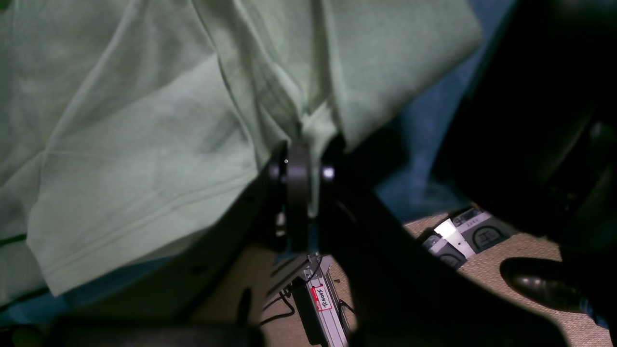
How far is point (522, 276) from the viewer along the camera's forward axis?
52.2 centimetres

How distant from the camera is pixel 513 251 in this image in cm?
57.8

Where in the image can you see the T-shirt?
(120, 120)

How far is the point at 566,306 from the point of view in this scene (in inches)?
18.81

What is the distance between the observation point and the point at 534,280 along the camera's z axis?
50.5 cm

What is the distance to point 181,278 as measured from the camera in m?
0.054

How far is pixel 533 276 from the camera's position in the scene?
50.7 cm

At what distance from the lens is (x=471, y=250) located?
578mm
